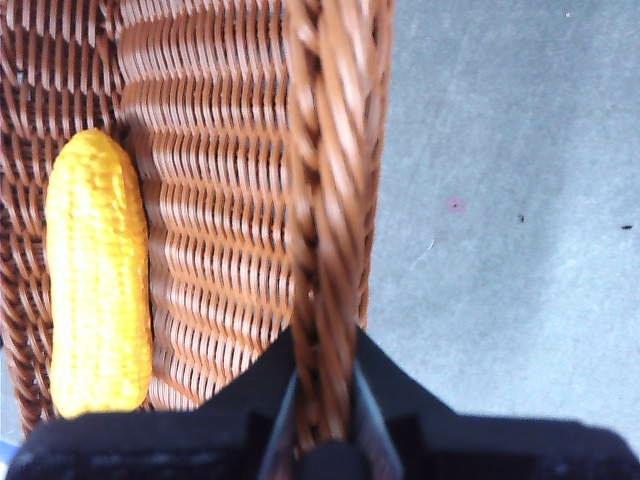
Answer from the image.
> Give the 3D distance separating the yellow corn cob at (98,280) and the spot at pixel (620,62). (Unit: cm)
28.3
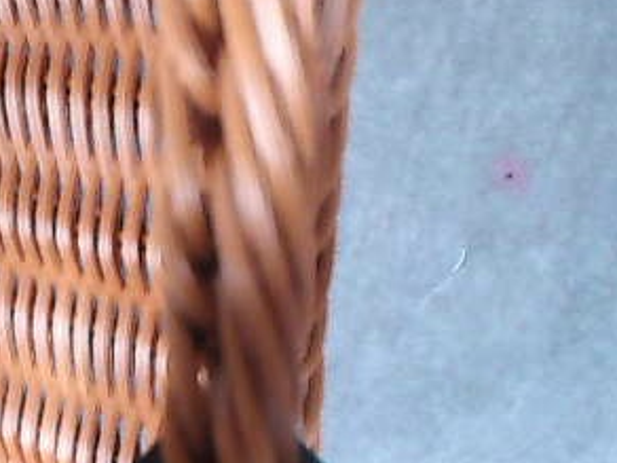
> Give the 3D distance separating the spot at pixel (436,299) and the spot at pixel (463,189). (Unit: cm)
3.3
